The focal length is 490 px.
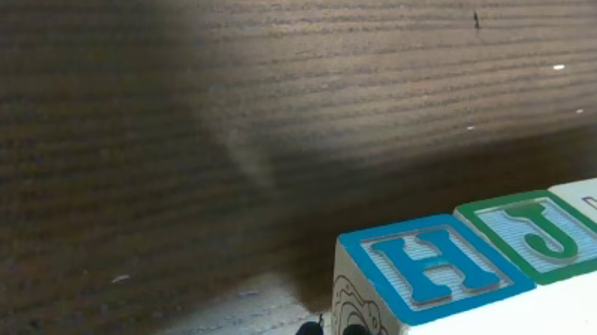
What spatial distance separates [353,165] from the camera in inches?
5.02

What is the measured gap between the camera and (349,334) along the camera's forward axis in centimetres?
8.6

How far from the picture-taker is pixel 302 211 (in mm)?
121

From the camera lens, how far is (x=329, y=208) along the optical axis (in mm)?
124

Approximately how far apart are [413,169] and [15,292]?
9.8 centimetres

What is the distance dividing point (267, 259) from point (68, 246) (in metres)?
0.043

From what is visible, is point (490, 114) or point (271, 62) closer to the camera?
point (271, 62)

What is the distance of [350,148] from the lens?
0.417 feet

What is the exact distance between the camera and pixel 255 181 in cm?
11.6

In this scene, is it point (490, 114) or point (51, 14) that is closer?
point (51, 14)

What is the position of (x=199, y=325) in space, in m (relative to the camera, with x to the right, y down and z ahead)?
(-0.022, 0.036, 0.111)

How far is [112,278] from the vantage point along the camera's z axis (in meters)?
0.104

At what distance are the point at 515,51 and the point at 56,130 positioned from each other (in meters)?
0.133

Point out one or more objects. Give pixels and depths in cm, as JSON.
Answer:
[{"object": "table", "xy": [153, 87], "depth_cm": 10.7}]

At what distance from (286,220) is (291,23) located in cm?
4.8

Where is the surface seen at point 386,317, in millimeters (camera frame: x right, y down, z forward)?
(16, 27, 86)

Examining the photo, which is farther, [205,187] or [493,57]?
[493,57]

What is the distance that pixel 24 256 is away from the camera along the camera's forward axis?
3.83 inches
